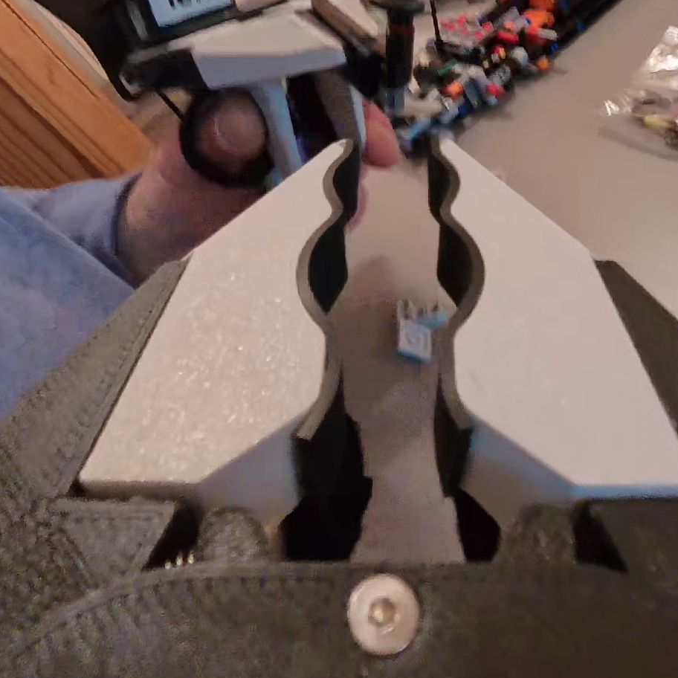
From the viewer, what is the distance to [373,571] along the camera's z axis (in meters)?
0.059

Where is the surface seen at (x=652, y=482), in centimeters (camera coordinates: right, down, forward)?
(3.4, 1.4, 6.6)

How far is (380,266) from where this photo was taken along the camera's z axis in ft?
1.109

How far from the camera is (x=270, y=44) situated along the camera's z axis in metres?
0.167

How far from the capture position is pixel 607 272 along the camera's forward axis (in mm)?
89

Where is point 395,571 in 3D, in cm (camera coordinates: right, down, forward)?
(0.5, 1.9, 5.8)

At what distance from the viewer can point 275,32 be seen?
168 millimetres

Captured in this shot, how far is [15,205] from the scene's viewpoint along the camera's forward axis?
29.9cm

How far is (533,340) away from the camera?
80mm

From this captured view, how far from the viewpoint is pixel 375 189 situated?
384mm

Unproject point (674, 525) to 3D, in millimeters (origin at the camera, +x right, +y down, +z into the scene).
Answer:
(34, 18, 63)

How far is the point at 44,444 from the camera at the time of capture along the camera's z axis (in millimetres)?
74
